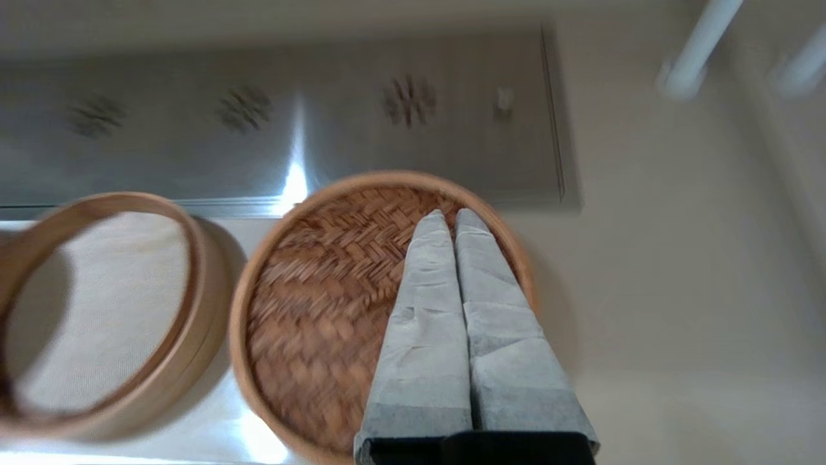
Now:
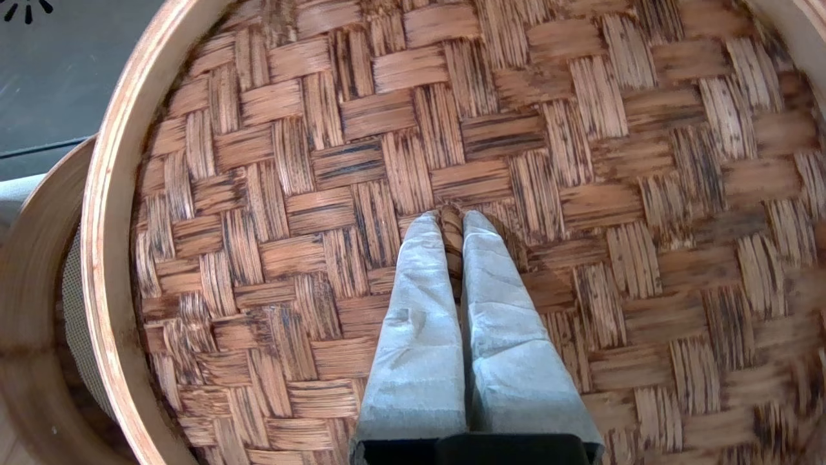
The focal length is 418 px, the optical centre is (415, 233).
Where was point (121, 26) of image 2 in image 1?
[141, 139]
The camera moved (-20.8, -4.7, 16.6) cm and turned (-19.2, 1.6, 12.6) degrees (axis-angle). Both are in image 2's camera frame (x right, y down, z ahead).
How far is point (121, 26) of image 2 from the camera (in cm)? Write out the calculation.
In image 1: (141, 139)
Lens distortion: small
Corrected for the turn = (141, 139) rotated by (19.2, -1.6, -12.6) degrees = (57, 48)
Disparity in x = 57 - 121 = -64 px
Pixels from centre = 57 - 415 = -358 px
Depth = (focal length * move right - pixels from centre * move ahead) / disparity = (418 * (-20.8) - (-358) * 16.6) / (-64) = (-8694.4 - (-5942.8)) / (-64) = -2751.6 / (-64) = 43.0 cm
